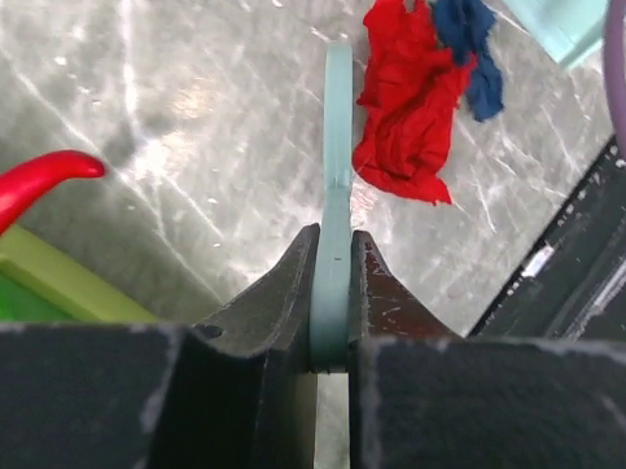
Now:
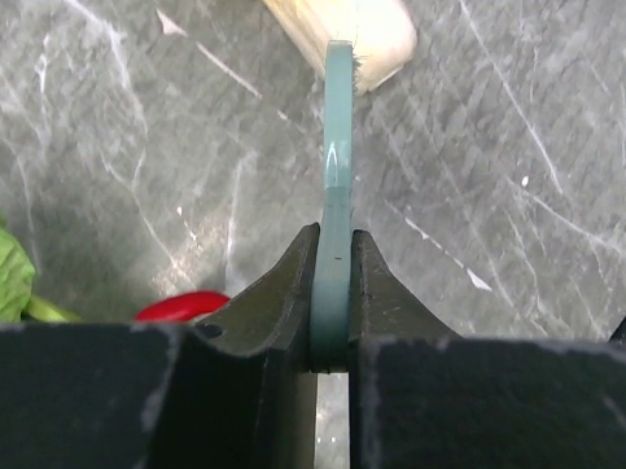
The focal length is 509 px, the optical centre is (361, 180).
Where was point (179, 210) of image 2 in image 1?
[61, 60]
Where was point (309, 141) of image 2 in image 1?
out of view
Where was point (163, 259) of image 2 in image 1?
[55, 122]
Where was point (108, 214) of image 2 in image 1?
out of view
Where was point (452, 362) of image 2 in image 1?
on the gripper
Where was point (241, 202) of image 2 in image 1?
[136, 45]
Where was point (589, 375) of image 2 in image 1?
on the gripper
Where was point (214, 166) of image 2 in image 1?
[94, 1]
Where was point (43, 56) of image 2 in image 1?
out of view
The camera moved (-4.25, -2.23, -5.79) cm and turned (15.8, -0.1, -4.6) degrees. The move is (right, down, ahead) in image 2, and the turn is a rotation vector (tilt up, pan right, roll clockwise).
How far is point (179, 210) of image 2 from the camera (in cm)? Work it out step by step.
Same point in image 1: (61, 60)
Lens distortion: small
Without the rotation = (61, 60) rotated by (-15.8, 0.1, 4.6) degrees = (76, 180)
Disparity in x = 76 - 179 = -103 px
Pixels from centre = 76 - 361 = -285 px
Depth = (focal length · move right - pixels from centre · move ahead) / disparity = (509 · (-4.25) - (-285) · (-5.79)) / (-103) = (-2163.25 - 1650.15) / (-103) = -3813.4 / (-103) = 37.0 cm
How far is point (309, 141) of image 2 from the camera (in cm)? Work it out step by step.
Same point in image 1: out of view, so can't triangulate
Depth ≈ 38.0 cm
